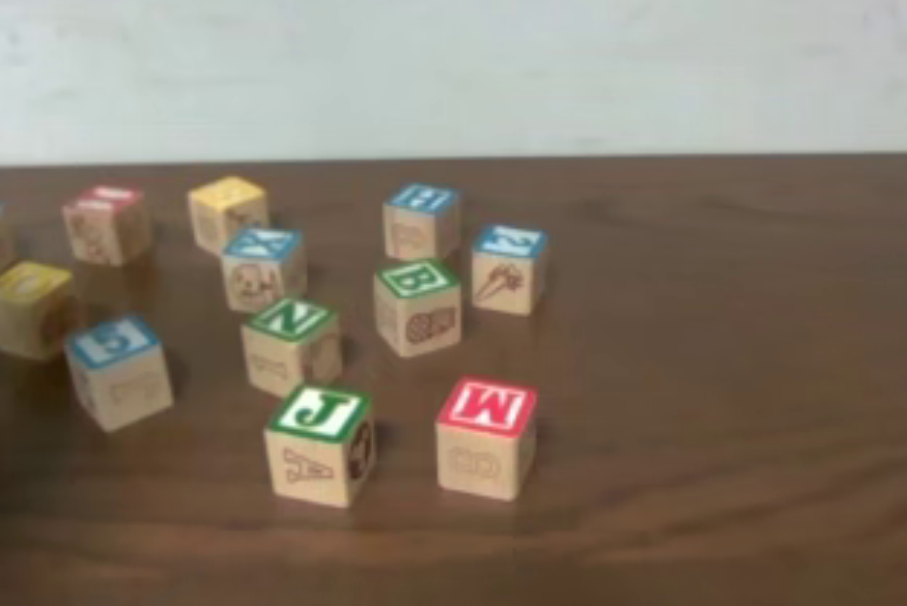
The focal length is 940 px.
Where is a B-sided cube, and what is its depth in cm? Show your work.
Location: (488, 413)
Endpoints: (475, 491), (496, 383)
Apparent span = √((496 - 475)² + (491 - 383)²) = 110 px
True span ≈ 4.0 cm
Depth = focal length × true span / apparent span = 940 × 4.0 / 110 = 34.2 cm
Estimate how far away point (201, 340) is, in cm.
43.1
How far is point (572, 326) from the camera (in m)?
0.442
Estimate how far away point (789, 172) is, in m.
0.596
